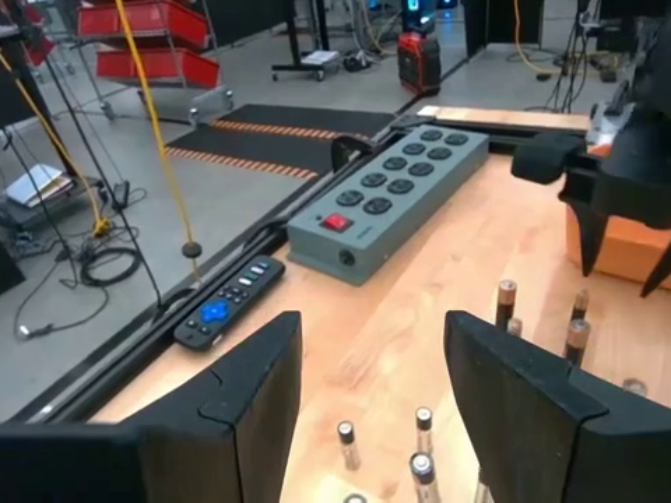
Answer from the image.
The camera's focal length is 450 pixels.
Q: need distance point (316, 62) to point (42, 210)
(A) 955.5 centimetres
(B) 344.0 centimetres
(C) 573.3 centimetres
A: B
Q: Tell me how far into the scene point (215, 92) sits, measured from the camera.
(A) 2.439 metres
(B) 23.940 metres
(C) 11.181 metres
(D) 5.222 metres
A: D
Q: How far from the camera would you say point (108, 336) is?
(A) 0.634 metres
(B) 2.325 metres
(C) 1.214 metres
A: B
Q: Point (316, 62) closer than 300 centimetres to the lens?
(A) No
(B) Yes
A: A
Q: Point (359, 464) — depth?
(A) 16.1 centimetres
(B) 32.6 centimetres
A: B
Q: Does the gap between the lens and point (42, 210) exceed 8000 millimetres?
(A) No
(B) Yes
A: A
